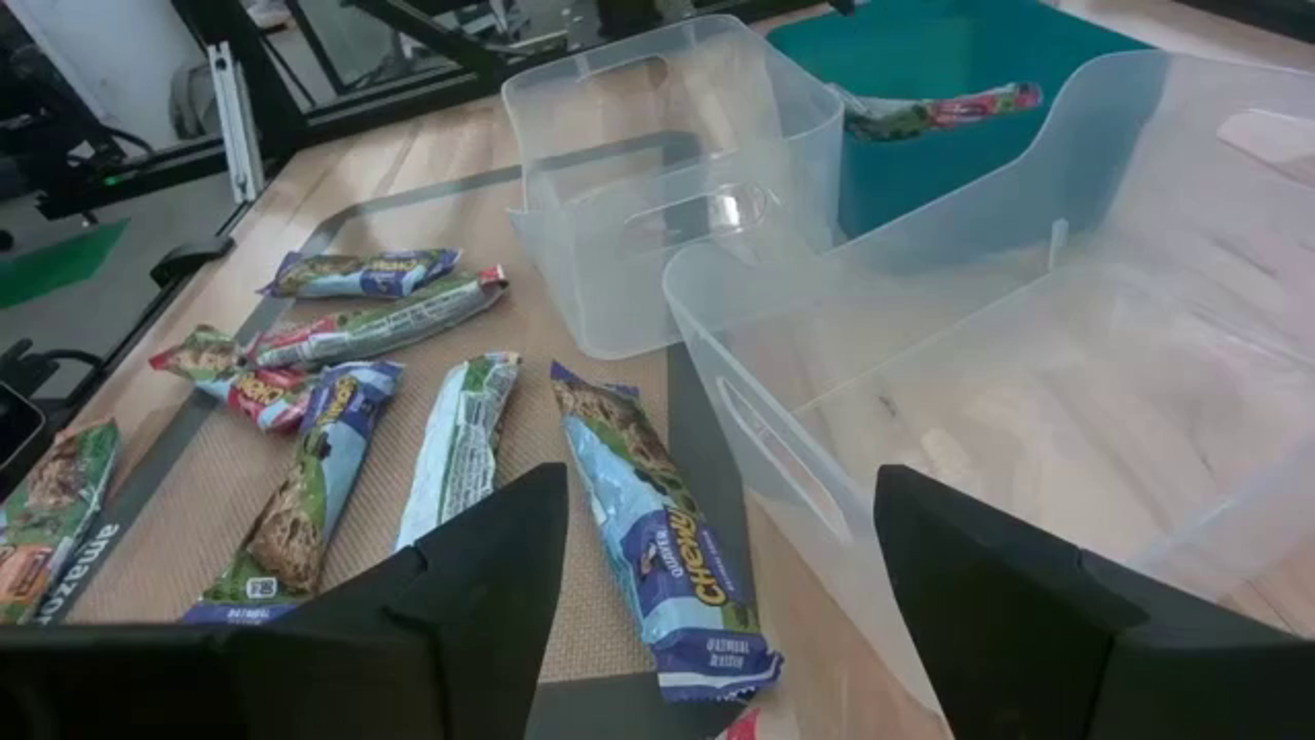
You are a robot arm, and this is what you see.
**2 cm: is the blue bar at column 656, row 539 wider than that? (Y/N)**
Y

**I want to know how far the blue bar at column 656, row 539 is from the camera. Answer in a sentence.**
The camera is separated from the blue bar at column 656, row 539 by 0.191 m.

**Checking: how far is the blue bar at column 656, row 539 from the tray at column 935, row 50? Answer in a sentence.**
The estimated distance from the tray at column 935, row 50 to the blue bar at column 656, row 539 is 0.364 m.

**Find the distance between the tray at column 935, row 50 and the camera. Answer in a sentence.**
The distance between the lens and the tray at column 935, row 50 is 0.403 m.

